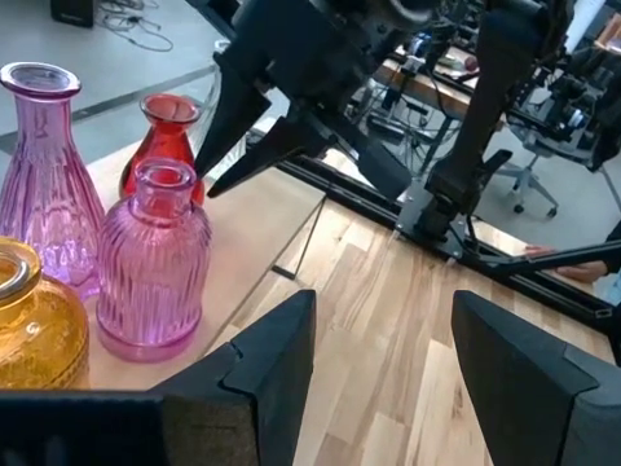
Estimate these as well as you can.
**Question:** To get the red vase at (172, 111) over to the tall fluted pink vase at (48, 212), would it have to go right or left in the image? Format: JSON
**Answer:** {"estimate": "left"}

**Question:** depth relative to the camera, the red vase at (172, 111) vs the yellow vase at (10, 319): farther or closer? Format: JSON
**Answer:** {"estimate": "farther"}

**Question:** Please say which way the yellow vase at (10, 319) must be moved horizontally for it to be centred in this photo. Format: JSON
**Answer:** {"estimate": "right"}

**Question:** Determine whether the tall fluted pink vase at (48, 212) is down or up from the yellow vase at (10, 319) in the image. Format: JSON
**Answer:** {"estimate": "up"}

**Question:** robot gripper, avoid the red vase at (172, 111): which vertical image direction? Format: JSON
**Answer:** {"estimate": "down"}

